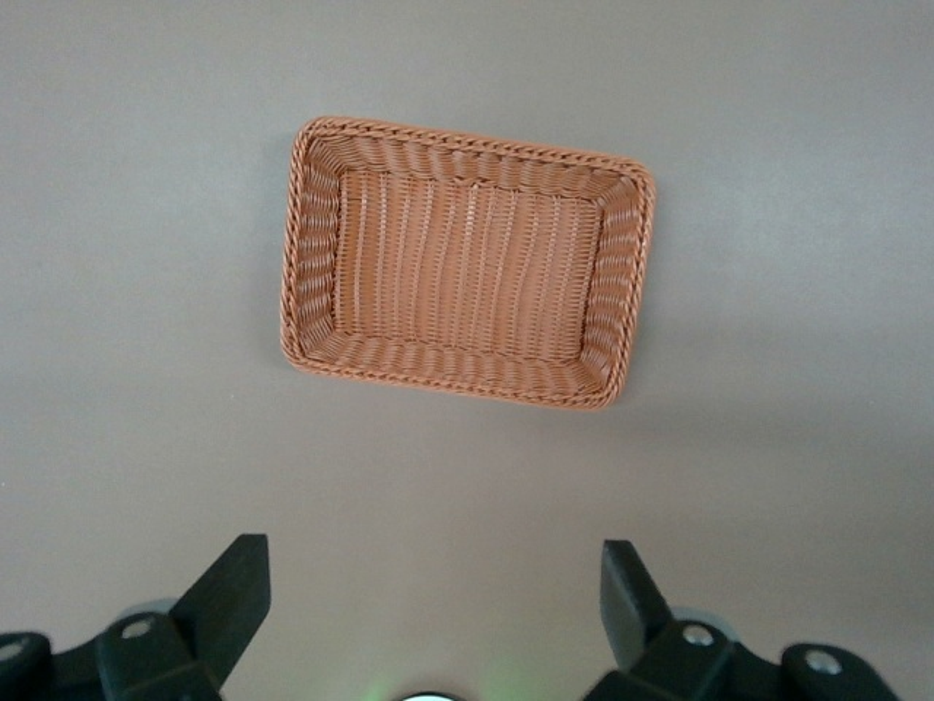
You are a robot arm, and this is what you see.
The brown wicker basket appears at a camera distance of 56 cm.
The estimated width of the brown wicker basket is 24 cm.
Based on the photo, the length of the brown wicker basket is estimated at 34 cm.
